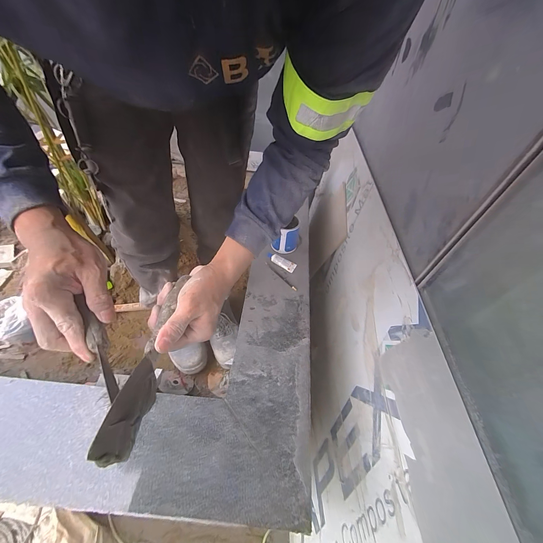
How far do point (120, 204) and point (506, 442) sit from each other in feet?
2.21

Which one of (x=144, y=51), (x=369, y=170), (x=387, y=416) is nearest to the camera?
(x=144, y=51)

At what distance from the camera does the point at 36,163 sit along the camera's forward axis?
28.3 cm

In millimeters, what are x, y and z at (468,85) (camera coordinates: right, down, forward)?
(402, -380, 494)

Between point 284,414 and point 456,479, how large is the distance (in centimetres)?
33.4

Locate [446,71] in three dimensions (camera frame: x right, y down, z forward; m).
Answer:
(0.417, -0.476, 0.573)

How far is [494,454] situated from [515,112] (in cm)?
52.5

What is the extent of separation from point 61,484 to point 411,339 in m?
0.79

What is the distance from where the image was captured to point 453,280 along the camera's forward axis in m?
0.47

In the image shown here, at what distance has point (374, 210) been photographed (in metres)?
0.84

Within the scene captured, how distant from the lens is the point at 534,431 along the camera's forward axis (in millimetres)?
307

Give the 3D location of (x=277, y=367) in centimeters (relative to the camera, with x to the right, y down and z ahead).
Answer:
(1.6, 26.3, 66.3)

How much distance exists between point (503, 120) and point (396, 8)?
395 mm

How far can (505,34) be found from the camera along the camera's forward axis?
1.437ft

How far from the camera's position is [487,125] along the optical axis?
0.44m

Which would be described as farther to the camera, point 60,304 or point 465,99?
point 465,99

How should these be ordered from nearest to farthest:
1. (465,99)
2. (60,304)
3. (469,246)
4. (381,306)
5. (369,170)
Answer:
(60,304) < (469,246) < (465,99) < (381,306) < (369,170)

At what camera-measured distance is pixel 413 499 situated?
1.567ft

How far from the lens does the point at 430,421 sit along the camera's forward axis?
0.46 metres

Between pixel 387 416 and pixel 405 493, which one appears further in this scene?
pixel 387 416

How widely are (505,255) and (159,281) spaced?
65.1cm

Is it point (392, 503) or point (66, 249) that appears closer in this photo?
point (66, 249)

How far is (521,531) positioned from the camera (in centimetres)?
30.9
